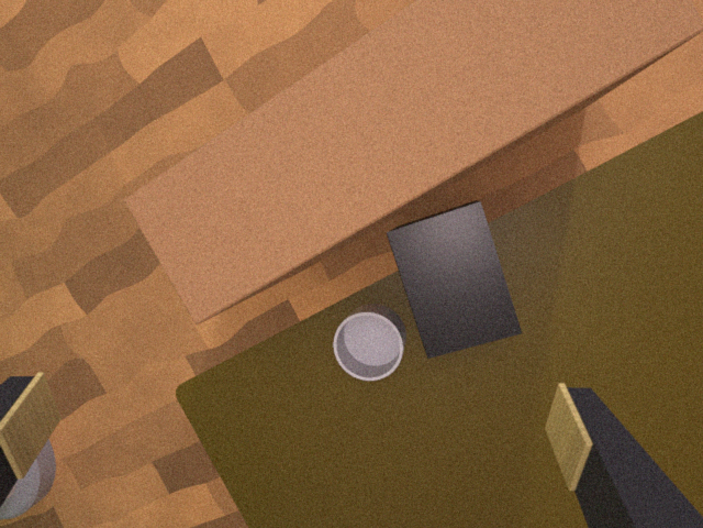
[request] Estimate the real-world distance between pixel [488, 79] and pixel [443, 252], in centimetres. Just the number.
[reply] 12.3
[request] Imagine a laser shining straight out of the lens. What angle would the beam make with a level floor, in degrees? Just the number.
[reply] 77
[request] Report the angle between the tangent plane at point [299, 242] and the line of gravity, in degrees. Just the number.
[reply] 90
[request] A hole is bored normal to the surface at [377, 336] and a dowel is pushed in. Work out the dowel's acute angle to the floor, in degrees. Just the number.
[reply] 90
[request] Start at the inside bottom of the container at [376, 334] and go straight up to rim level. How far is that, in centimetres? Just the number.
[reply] 2.4
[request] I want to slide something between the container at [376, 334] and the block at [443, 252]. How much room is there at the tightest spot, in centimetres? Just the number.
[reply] 1.6
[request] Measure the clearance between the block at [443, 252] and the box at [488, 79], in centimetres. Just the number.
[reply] 0.6
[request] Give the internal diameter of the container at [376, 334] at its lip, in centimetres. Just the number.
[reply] 4.2
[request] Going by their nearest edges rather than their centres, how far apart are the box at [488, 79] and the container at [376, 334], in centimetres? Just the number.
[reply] 4.2
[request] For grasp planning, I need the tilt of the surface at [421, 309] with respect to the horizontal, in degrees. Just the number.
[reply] 0
